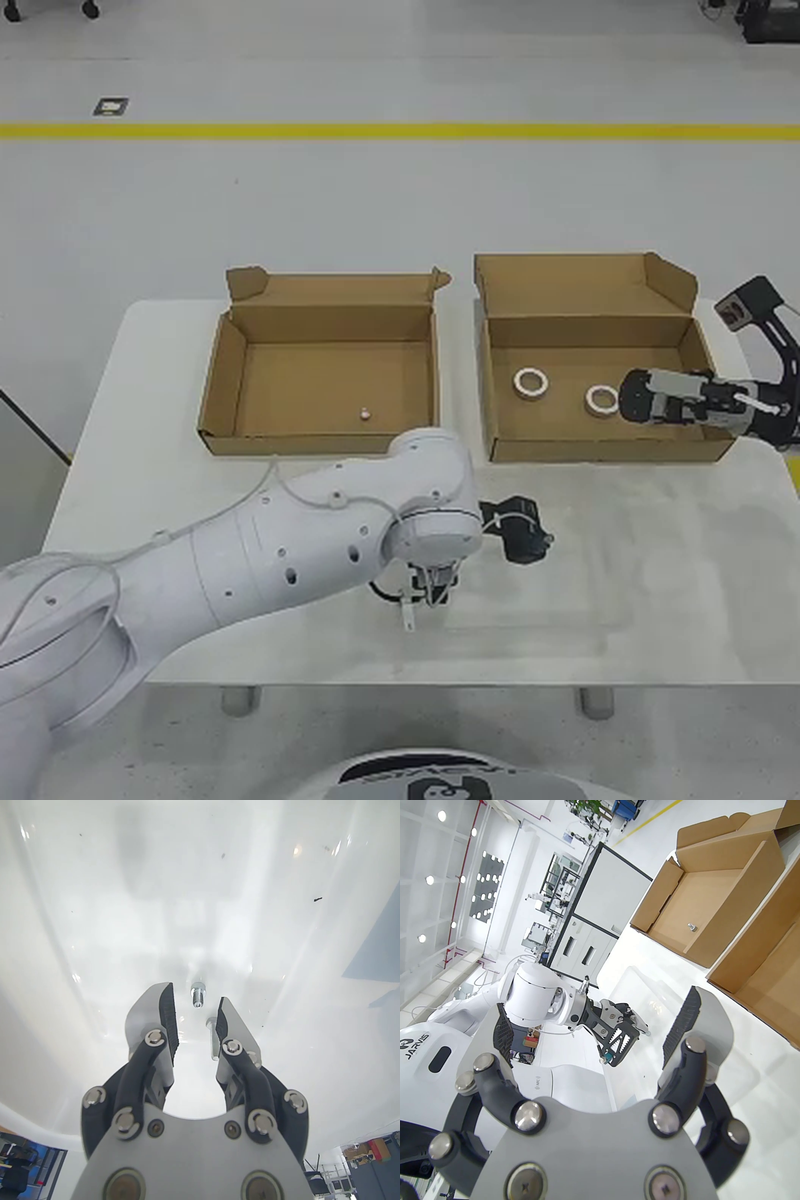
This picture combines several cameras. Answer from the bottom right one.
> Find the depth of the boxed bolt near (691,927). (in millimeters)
around 409 mm
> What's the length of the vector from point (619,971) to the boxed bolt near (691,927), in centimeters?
around 32.8 cm
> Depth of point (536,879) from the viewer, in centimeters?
around 511.5 cm
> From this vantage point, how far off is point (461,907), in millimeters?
around 5003 mm
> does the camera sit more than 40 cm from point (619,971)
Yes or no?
yes
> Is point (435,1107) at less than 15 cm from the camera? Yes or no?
no
